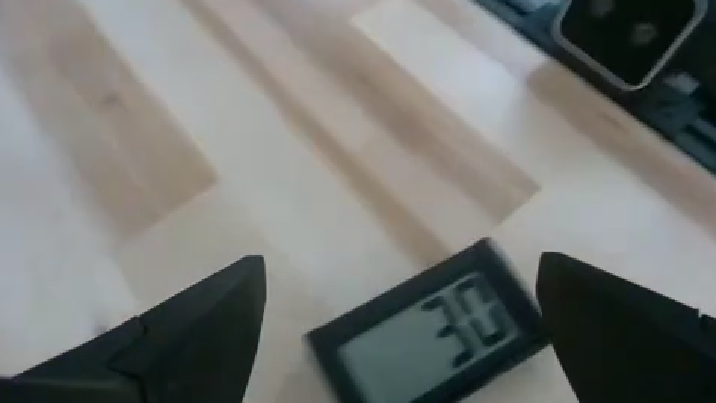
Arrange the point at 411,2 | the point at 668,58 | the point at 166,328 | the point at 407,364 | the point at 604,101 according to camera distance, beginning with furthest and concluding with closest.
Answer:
the point at 411,2
the point at 604,101
the point at 668,58
the point at 407,364
the point at 166,328

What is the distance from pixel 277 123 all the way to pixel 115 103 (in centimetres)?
6.6

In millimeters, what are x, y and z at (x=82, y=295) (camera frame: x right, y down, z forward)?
(-87, 29, 155)

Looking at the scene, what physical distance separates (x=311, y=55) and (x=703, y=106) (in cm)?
15.6

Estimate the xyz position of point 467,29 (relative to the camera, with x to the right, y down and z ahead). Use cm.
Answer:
(5.0, -7.8, 21.9)

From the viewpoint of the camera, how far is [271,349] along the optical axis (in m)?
0.147

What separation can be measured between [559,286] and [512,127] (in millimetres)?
107

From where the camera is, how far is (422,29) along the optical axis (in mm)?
218

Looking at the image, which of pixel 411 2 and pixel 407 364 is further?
pixel 411 2

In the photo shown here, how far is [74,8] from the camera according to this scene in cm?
22.1

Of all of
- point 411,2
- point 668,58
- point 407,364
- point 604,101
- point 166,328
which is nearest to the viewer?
point 166,328

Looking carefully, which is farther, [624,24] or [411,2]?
[411,2]

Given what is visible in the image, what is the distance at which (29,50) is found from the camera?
0.681 ft

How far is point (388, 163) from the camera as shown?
0.182 metres

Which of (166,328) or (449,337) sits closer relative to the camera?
(166,328)

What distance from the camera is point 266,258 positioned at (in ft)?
0.531

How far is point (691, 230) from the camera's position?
0.170 meters

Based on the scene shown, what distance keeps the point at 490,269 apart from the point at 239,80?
0.411ft

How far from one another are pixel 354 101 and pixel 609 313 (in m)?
0.137

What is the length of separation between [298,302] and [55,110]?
126mm

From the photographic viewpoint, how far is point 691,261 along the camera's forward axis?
0.539 ft

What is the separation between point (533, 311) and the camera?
0.141 m

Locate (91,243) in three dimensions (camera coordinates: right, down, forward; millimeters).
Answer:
(-89, 14, 163)
